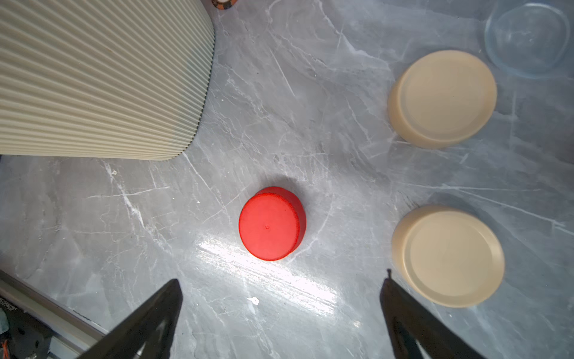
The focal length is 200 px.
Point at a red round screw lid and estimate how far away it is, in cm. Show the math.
Location: (272, 217)
Edge pixels: (250, 198), (294, 249)
Span in the image = √((294 − 250)² + (249 − 198)²) = 67 px
True span ≈ 6.4 cm
Depth = focal length × true span / span in the image = 200 × 6.4 / 67 = 19.1 cm
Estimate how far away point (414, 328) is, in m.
0.073
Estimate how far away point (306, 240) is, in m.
0.225
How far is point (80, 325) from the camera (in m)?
0.288
